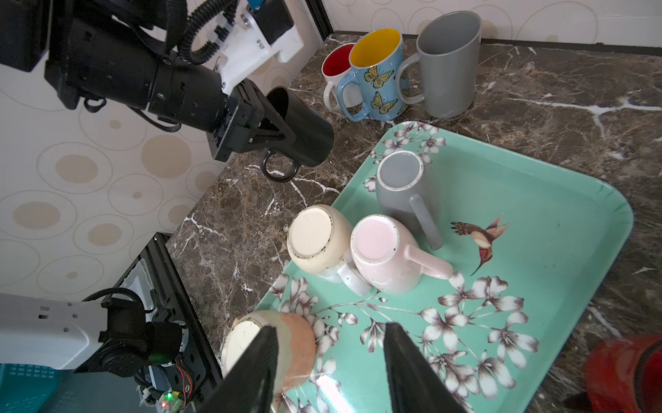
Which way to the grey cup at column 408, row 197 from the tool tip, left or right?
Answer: Confirmed: right.
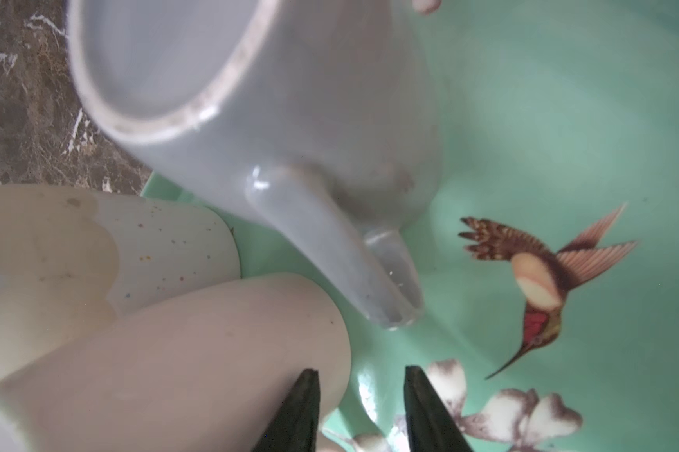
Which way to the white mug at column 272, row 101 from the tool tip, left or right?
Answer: Confirmed: left.
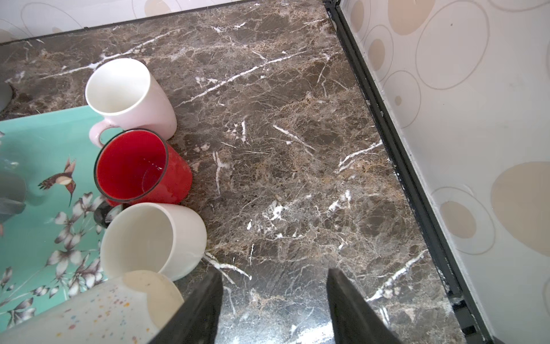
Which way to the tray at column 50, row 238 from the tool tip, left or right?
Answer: Confirmed: left.
